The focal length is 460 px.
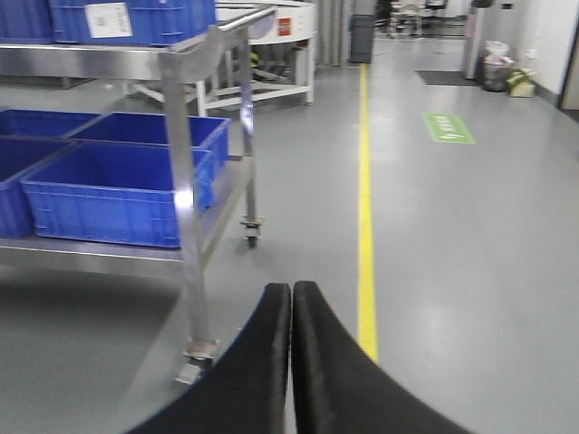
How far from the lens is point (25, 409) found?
47.52 inches

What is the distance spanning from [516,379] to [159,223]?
3.587 feet

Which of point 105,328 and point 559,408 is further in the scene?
point 105,328

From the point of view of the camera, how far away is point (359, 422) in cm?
6.2

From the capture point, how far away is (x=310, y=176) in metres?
2.579

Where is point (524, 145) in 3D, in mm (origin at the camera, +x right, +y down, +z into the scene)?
(1610, -493, 3141)

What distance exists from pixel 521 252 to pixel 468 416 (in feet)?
3.143

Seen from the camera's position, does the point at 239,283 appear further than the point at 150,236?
Yes

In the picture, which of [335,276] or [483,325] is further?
[335,276]

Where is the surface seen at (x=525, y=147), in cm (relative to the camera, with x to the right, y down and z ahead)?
(160.4, -47.5, 310.5)

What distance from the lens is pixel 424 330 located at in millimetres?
1507

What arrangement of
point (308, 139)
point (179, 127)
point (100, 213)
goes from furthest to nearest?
point (308, 139) > point (100, 213) > point (179, 127)

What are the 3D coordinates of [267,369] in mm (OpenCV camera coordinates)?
(-4, 25, 77)

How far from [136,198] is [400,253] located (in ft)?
3.826

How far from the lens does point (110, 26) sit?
39.97 inches

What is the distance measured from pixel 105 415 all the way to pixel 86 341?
30.4 centimetres

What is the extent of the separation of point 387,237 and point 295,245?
0.412 m

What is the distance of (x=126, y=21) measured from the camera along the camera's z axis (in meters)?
1.006

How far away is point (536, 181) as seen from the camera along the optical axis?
260.9 centimetres

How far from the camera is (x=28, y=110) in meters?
1.644

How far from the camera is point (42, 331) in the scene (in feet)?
4.804

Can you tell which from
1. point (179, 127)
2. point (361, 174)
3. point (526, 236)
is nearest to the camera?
point (179, 127)

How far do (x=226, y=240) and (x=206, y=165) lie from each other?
2.118 ft
